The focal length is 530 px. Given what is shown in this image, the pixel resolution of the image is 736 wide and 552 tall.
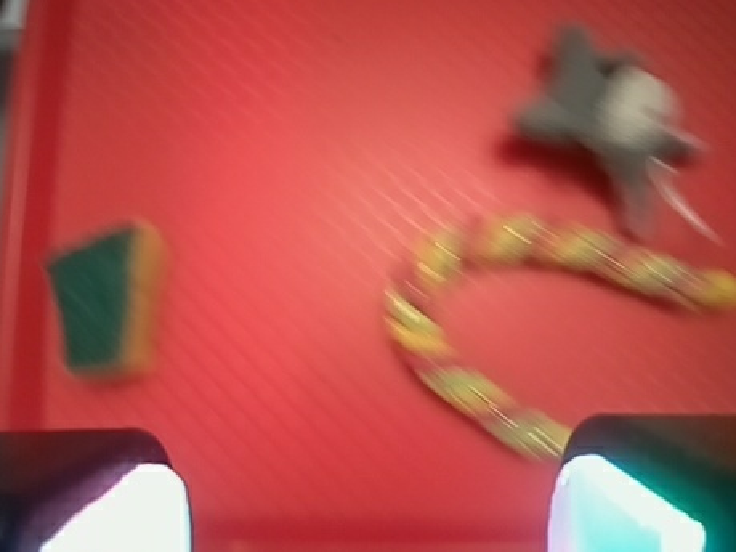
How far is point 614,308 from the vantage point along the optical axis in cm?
26.6

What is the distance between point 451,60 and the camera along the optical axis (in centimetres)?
28.2

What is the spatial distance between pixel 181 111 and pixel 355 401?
6.91 inches

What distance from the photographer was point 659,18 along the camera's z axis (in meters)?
0.287

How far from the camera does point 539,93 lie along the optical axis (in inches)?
11.01

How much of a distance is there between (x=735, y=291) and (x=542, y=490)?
14.1cm

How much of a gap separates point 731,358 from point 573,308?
8.7 centimetres

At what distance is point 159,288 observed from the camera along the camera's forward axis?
0.858 ft

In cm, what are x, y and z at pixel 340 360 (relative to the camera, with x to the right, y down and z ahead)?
(-1.3, 4.1, 26.0)

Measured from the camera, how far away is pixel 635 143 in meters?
0.258

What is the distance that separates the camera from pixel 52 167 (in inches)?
10.44

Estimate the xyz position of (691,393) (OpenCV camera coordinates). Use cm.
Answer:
(16.1, 5.9, 26.1)

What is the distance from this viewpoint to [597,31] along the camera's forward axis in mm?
286

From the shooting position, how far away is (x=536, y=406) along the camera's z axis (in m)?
0.257

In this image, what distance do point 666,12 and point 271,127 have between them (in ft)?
0.752

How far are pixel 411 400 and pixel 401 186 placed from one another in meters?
0.107

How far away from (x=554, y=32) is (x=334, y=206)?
0.153 metres

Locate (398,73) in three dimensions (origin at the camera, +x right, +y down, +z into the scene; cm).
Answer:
(1.6, -10.8, 28.0)
